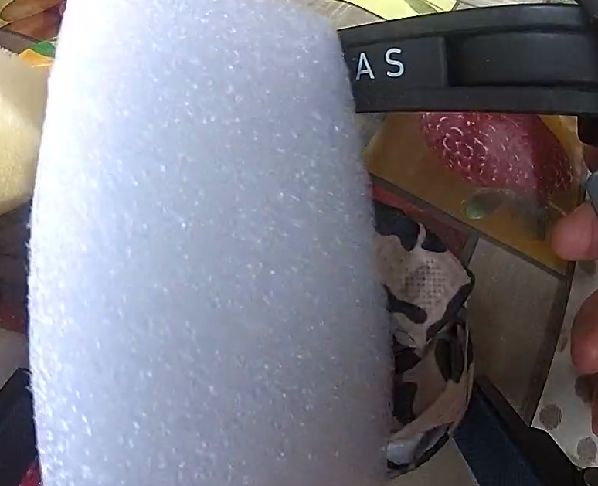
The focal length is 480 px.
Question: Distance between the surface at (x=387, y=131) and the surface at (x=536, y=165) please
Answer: 0.060 meters

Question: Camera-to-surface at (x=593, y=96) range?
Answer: 0.066 meters

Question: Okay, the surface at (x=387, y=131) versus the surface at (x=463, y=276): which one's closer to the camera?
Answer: the surface at (x=463, y=276)

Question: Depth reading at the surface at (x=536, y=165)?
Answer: 0.163 meters

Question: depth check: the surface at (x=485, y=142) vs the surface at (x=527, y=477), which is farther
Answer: the surface at (x=485, y=142)

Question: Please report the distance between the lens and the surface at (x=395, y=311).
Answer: 0.088 meters

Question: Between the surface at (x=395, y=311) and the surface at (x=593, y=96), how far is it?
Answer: 0.053 meters

